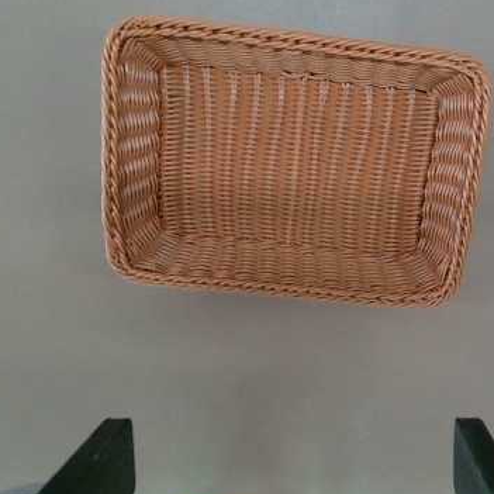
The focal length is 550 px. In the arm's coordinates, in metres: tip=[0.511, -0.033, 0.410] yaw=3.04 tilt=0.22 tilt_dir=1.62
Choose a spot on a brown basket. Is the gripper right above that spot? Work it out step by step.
Brown basket: at (286, 162)
Spot straight below the gripper: (305, 165)
Gap right in the image ≈ -0.018 m
Gap up in the image ≈ 0.003 m
Image right, in the arm's axes = (cos(yaw), sin(yaw)) = (cos(3.04), sin(3.04)) = (-0.995, 0.101)
Image up, in the arm's axes = (-sin(yaw), cos(yaw)) = (-0.101, -0.995)
Move = gap right * image right + gap up * image up = -0.018 * (-0.995, 0.101) + 0.003 * (-0.101, -0.995) = (0.018, -0.005) m
Goal = tip + move = (0.511, -0.033) + (0.018, -0.005) = (0.529, -0.038) m
Distance to move = sqrt(0.018^2 + (-0.005)^2) = 0.019 m
Lined up (within 0.02 m)? 0.019 < 0.02, so yes
